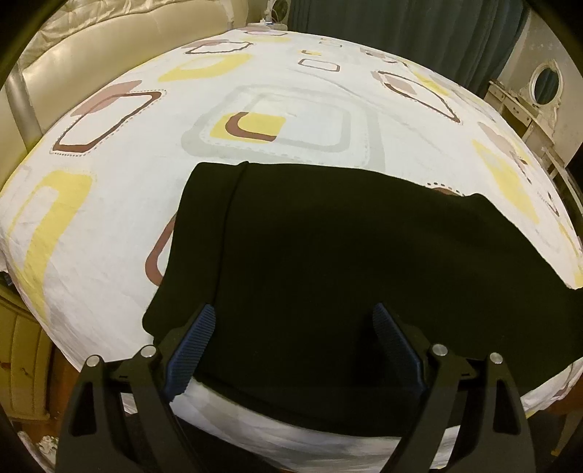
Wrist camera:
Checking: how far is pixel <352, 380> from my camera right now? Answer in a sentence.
Along the camera's viewing axis, pixel <352, 380> is 11 cm out.

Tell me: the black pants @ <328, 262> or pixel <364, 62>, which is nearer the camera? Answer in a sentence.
Comparing the black pants @ <328, 262> and pixel <364, 62>, the smaller distance from the camera belongs to the black pants @ <328, 262>.

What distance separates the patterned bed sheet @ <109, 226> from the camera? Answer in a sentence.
Relative to the camera, the patterned bed sheet @ <109, 226> sits at a depth of 16 cm.

